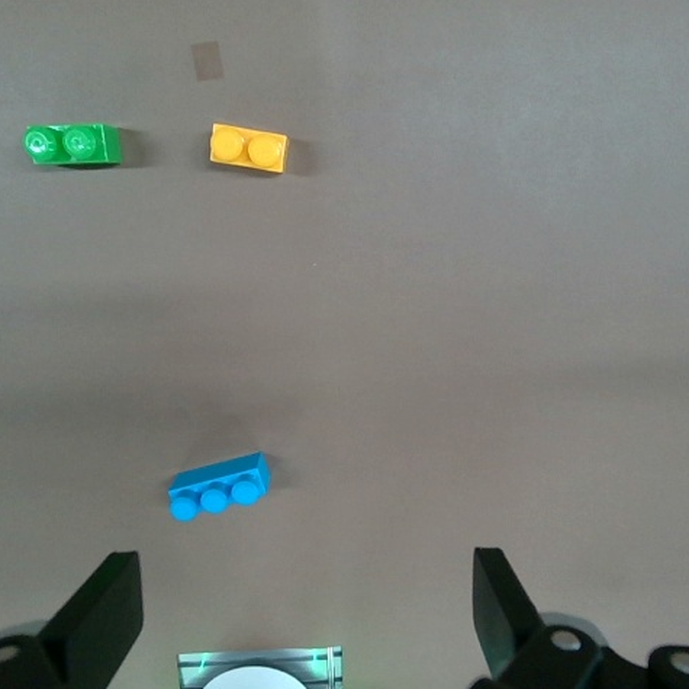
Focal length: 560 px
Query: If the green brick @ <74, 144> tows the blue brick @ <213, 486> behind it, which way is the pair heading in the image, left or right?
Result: left
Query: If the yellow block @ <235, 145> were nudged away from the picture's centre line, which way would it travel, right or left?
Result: left
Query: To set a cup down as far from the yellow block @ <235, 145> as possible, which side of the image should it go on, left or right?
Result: right
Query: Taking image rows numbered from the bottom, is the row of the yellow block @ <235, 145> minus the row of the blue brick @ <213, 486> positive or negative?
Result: positive
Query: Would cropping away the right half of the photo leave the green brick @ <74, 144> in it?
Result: yes
